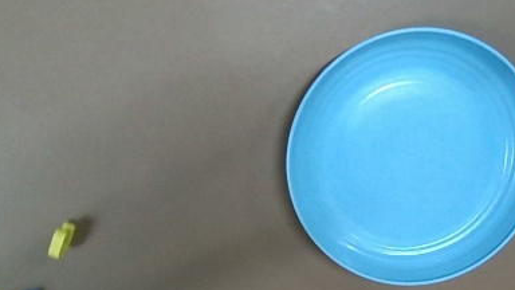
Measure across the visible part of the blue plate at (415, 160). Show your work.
Actual span ≈ 19.7 cm
Edges: (416, 28), (416, 283)
Span in pixels = 283 - 28 = 255 px
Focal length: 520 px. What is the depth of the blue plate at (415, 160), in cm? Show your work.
Depth = focal length · actual span / span in pixels = 520 · 19.7 / 255 = 40.2 cm
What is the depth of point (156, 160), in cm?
39.8
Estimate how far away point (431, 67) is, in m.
0.396
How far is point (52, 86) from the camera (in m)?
0.382
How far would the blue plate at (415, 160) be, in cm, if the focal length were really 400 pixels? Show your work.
Depth = focal length · actual span / span in pixels = 400 · 19.7 / 255 = 30.9 cm
